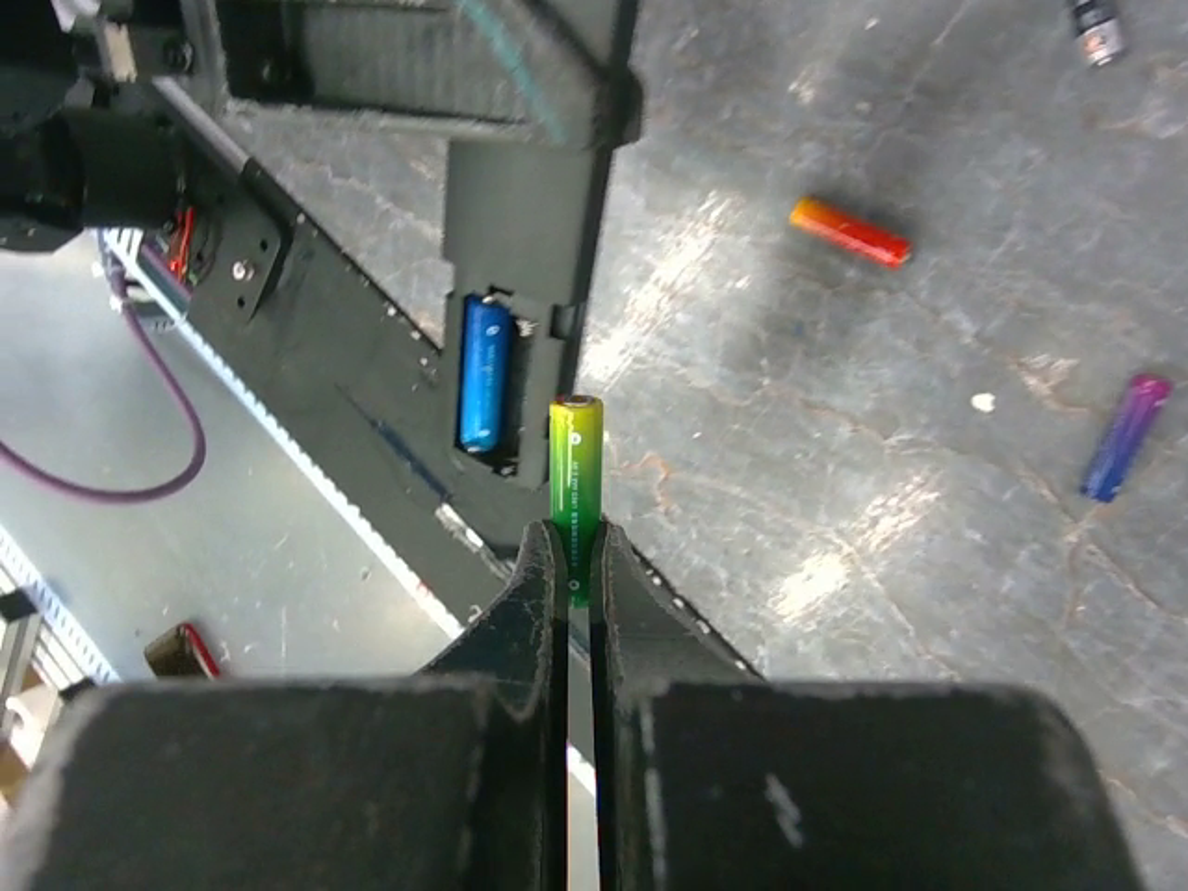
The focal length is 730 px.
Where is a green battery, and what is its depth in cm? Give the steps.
Location: (576, 416)
Edges: (576, 396), (576, 606)
Size in the image = 606 − 396 = 210 px
True size ≈ 4.2 cm
Distance from the camera = focal length × true size ÷ size in the image = 730 × 4.2 ÷ 210 = 14.6 cm
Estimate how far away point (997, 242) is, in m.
0.243
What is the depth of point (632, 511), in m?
0.337
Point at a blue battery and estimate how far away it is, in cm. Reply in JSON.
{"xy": [489, 320], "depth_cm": 17.5}
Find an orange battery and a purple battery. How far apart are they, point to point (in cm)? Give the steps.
Orange battery: pixel (851, 232), depth ≈ 25.5 cm
Purple battery: pixel (1148, 390), depth ≈ 22.7 cm
Difference across the image ≈ 10.2 cm
Depth difference = 25.5 − 22.7 = 2.8 cm
Straight-line distance = √(difference across the image² + depth difference²) = √(10.2² + 2.8²) = 10.6 cm
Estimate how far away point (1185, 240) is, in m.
0.220
